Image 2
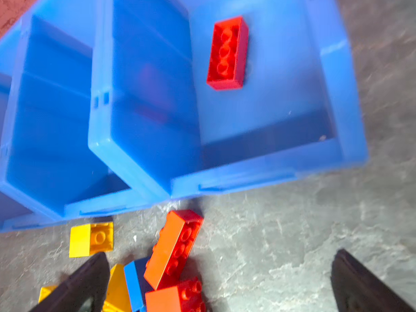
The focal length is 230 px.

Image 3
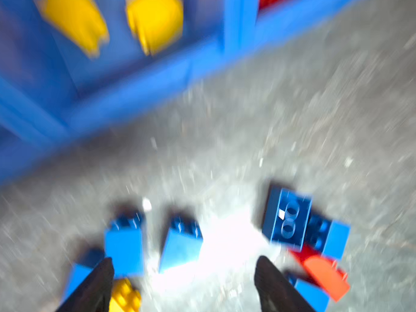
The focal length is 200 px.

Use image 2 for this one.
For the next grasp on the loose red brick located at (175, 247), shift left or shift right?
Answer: Left
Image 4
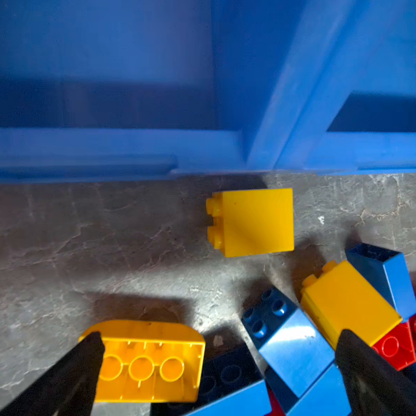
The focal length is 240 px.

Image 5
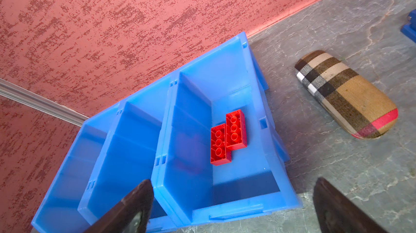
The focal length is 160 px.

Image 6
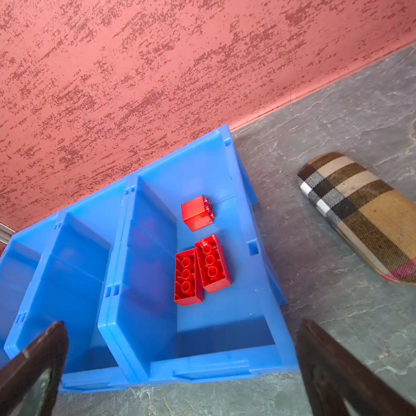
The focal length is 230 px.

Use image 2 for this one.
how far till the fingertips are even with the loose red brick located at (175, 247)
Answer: 85 mm
